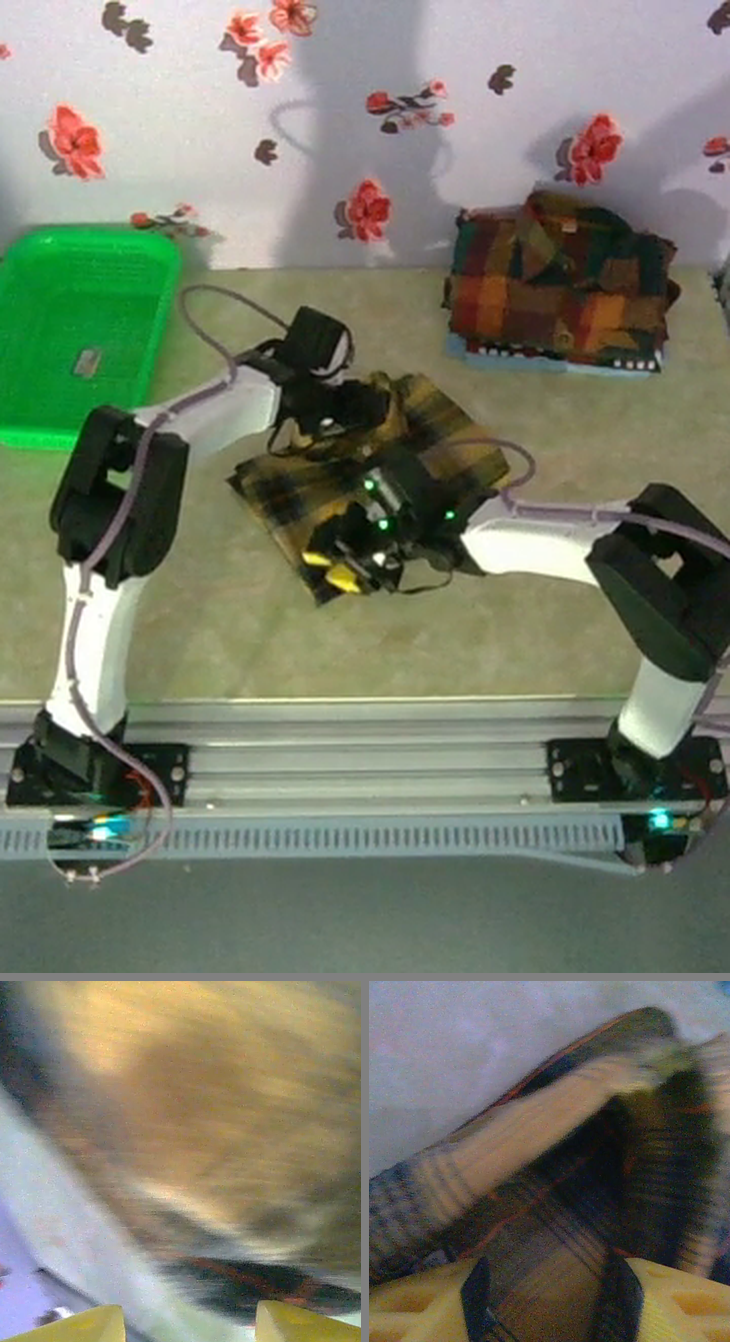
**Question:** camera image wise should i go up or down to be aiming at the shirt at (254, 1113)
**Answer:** up

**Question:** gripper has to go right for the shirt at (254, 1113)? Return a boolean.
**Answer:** true

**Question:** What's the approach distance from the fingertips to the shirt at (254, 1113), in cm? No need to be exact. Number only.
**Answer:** 3

